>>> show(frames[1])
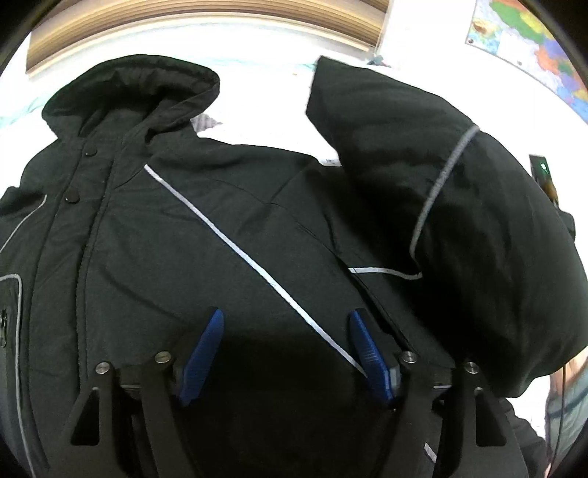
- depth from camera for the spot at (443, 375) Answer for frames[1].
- Approximately 63 mm
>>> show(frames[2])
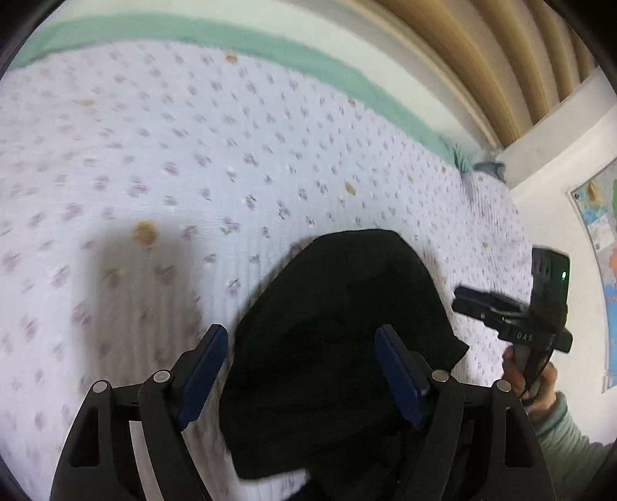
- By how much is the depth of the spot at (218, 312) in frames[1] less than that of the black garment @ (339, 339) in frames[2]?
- 82 mm
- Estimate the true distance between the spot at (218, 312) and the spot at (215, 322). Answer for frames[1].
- Approximately 6 mm
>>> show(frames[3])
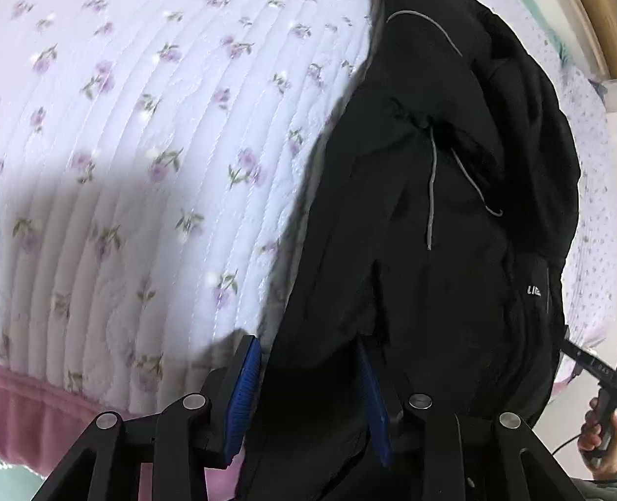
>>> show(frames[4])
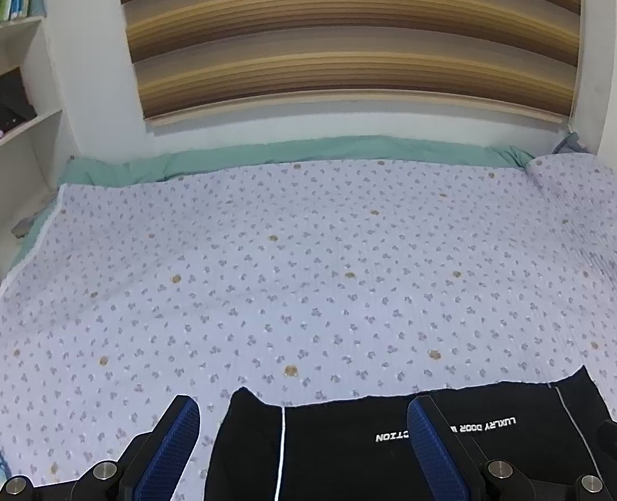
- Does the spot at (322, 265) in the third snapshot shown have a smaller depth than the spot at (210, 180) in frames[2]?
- Yes
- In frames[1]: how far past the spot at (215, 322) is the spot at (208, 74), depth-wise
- Approximately 119 mm
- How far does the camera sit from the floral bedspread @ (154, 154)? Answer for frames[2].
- Approximately 168 mm
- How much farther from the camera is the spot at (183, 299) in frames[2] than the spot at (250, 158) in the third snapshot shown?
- 23 mm
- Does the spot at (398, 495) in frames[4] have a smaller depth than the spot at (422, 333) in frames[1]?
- No
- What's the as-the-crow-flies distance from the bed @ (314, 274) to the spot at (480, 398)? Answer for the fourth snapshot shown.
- Approximately 403 mm
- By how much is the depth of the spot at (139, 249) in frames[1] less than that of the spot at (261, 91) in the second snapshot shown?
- 149 mm
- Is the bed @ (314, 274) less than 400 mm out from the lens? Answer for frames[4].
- No
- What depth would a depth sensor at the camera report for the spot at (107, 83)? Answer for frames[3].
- Approximately 96 mm
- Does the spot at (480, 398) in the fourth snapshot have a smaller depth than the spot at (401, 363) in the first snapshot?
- No
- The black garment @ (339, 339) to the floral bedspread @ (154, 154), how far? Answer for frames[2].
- Approximately 228 mm
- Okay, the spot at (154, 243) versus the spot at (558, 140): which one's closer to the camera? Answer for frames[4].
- The spot at (154, 243)
